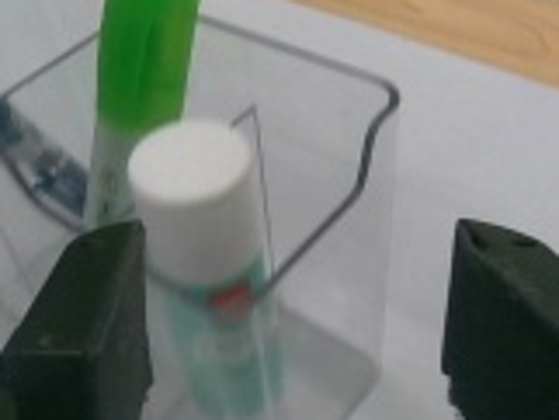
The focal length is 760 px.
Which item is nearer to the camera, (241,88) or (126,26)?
(126,26)

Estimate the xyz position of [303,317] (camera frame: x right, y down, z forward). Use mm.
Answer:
(5, 24, 166)

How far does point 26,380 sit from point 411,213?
0.716ft

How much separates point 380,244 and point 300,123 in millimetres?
36

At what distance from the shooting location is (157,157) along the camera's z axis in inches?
5.92

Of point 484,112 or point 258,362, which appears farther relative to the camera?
point 484,112

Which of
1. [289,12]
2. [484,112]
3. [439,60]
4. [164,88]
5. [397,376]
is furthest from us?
[289,12]

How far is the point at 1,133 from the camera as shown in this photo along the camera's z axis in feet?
0.604

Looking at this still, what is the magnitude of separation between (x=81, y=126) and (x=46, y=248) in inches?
1.64

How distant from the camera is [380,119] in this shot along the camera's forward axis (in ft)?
0.505

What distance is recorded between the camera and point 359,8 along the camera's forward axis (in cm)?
41.6

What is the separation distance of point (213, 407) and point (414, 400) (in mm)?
69

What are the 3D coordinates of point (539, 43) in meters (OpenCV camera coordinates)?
(0.126, -0.081, 0.379)

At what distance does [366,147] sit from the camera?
0.511 feet

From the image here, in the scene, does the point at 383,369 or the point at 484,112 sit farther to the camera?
the point at 484,112

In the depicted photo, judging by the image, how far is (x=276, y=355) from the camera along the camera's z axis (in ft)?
0.536

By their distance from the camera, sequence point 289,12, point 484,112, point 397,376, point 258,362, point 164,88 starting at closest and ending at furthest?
1. point 258,362
2. point 164,88
3. point 397,376
4. point 484,112
5. point 289,12

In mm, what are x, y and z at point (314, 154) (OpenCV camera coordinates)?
(8, -14, 194)

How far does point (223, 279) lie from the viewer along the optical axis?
151 millimetres

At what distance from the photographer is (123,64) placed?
178mm

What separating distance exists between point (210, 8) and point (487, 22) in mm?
142

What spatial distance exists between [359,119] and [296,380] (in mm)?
63

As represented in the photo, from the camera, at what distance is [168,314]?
15.9cm
